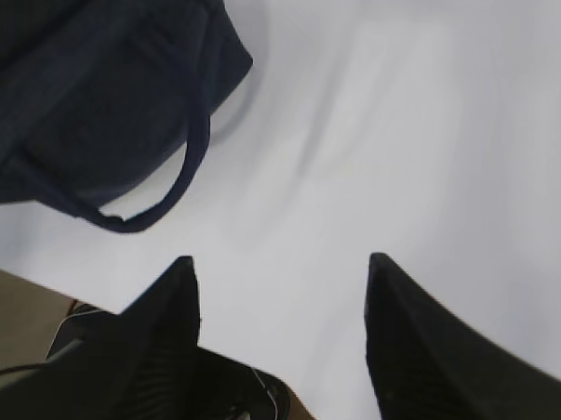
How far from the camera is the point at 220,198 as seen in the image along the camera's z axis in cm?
44.7

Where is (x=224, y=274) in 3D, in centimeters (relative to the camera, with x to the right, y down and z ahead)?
(-5.4, 6.2, 44.2)

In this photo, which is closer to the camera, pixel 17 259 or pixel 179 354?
pixel 179 354

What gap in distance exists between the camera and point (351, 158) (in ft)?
1.441

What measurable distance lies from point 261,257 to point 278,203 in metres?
0.054

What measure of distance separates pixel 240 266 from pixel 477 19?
33.1cm

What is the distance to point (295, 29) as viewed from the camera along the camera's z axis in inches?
17.82

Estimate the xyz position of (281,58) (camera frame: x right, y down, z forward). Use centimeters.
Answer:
(0.1, -15.2, 45.1)

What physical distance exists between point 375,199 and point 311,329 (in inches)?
5.37

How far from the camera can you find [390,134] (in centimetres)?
43.8

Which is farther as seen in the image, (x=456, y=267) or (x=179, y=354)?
(x=456, y=267)

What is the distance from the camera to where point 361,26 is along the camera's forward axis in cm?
44.7

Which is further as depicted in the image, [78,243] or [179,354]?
[78,243]

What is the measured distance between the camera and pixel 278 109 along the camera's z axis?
1.471ft

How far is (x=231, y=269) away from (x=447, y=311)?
362mm

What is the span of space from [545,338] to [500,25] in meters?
0.295

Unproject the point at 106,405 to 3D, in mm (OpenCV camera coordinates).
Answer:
(-23, 26, 62)

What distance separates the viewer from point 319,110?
44.5 centimetres

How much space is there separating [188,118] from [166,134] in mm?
23

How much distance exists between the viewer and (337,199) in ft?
1.436

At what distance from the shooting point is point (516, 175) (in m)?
0.426
